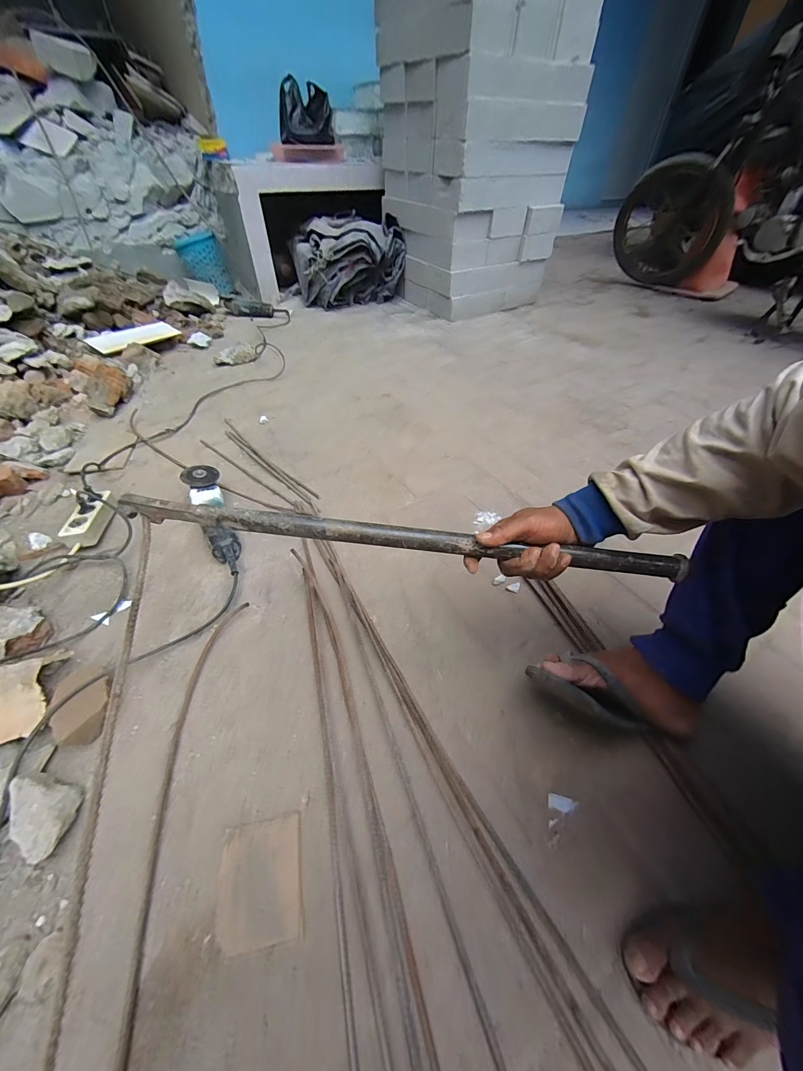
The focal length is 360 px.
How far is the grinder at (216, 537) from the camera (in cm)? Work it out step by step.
Edges: (191, 466), (236, 574)
True size ~ 26.0 cm
Size in the image = sqrt((236 - 191)**2 + (574 - 466)**2) = 117 px
Distance = focal length * true size / size in the image = 360 * 26.0 / 117 = 80.0 cm
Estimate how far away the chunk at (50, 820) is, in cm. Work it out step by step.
Edges: (36, 774), (36, 865)
True size ~ 11.8 cm
Size in the image = 865 - 774 = 91 px
Distance = focal length * true size / size in the image = 360 * 11.8 / 91 = 46.7 cm
